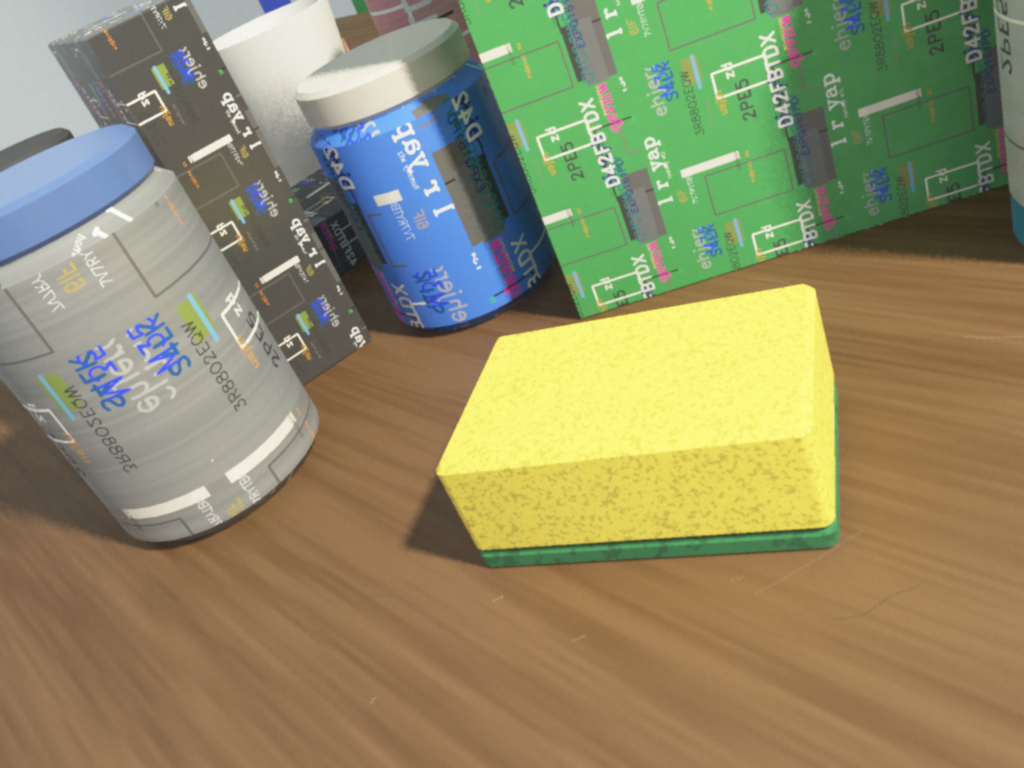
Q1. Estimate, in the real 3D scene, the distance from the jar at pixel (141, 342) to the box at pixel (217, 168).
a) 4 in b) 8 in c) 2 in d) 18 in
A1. a) 4 in

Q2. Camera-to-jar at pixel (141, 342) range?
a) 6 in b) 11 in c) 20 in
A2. b) 11 in

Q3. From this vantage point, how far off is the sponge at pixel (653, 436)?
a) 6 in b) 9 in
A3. b) 9 in

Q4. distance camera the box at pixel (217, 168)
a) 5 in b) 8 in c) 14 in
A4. c) 14 in

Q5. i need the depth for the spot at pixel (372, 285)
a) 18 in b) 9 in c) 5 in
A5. a) 18 in

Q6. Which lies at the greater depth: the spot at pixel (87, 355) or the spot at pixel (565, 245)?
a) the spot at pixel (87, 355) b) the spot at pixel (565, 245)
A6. b) the spot at pixel (565, 245)

